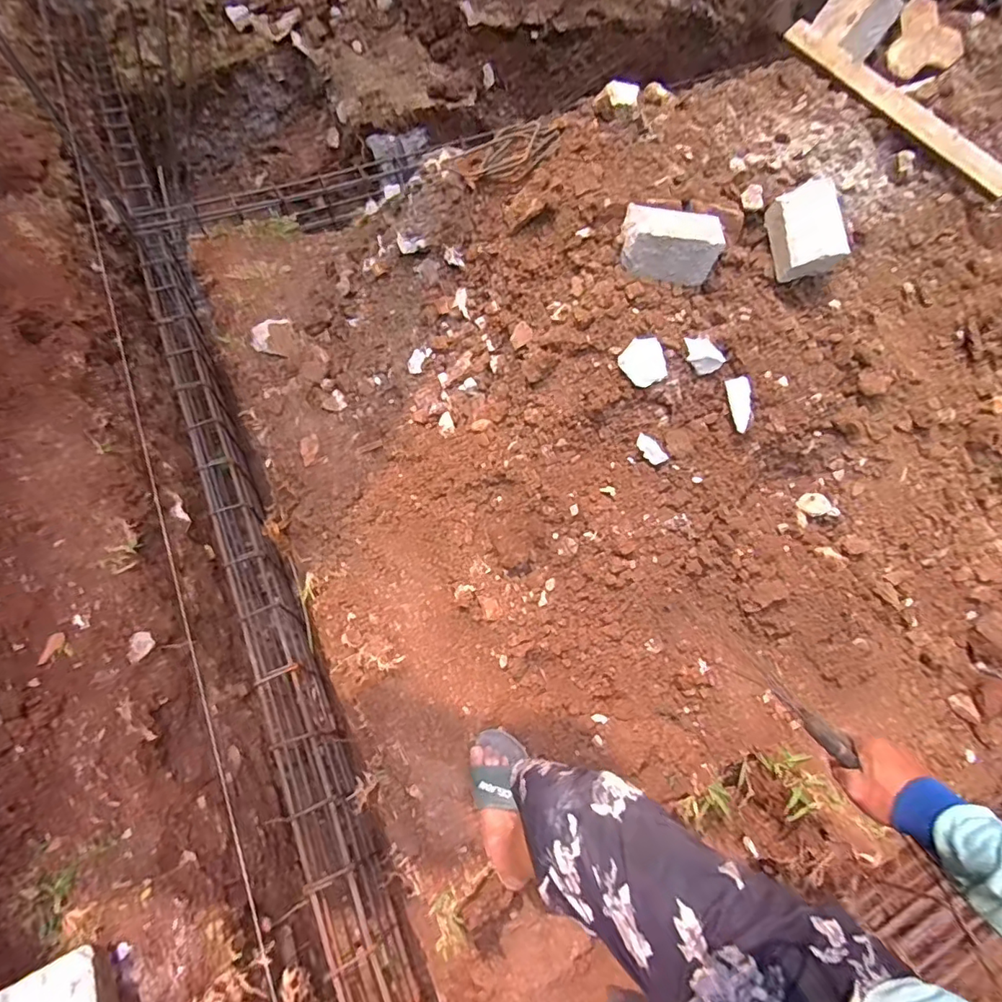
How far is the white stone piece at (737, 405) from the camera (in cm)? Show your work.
Edge pixels: (735, 377), (745, 432)
Actual span: about 11.2 cm
Span in pixels = sqrt((745 - 735)^2 + (432 - 377)^2) = 56 px
Focal length: about 520 px
Depth = focal length * actual span / span in pixels = 520 * 11.2 / 56 = 104.0 cm
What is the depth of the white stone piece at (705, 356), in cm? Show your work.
Edge pixels: (686, 358), (725, 358)
Actual span: about 7.9 cm
Span in pixels = 725 - 686 = 39 px
Depth = focal length * actual span / span in pixels = 520 * 7.9 / 39 = 105.3 cm
